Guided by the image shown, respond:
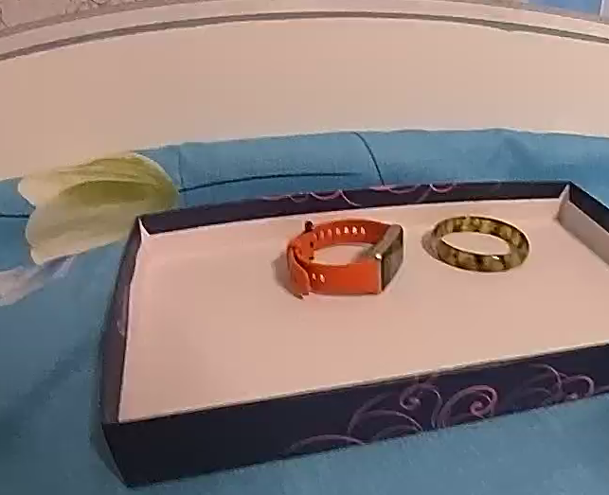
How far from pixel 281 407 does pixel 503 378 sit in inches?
3.41

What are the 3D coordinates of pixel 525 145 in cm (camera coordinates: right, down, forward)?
(17.7, -9.0, 45.7)

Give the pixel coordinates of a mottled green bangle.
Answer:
(477, 240)

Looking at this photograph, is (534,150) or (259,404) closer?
(259,404)

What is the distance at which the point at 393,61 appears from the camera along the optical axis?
0.434 metres

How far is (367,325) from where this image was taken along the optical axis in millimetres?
286

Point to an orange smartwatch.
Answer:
(339,258)

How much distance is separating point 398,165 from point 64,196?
0.252m

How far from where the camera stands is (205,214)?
36.0 cm

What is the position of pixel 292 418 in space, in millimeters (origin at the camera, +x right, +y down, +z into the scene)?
(-5, 60, 202)

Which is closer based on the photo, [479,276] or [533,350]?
[533,350]

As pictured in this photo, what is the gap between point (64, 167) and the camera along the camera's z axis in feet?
1.380

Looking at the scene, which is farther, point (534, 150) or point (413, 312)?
point (534, 150)

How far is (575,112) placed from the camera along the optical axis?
46.9 centimetres

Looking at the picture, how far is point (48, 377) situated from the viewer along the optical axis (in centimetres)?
26.2

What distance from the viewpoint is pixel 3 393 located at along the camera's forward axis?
9.95 inches

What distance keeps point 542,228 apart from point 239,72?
0.249 m

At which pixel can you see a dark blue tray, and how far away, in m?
(429, 399), 0.209 m

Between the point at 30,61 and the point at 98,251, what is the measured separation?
15.9 centimetres

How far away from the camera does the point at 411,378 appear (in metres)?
0.203
